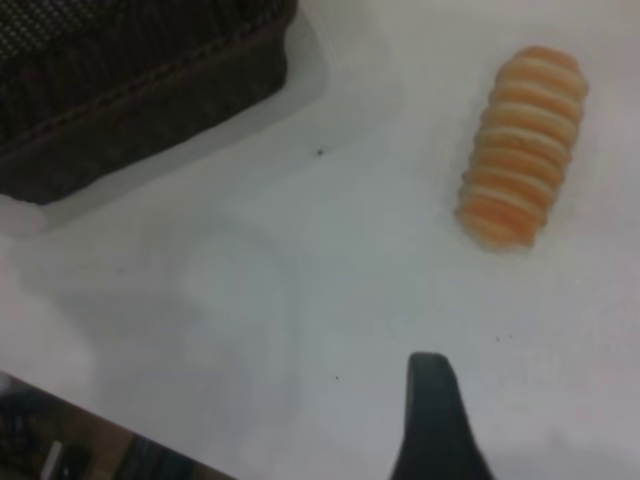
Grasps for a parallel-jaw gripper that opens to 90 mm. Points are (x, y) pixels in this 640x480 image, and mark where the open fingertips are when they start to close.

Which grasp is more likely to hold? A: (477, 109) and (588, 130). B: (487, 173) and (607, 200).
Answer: A

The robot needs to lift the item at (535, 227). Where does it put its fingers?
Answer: [[460, 139], [584, 169]]

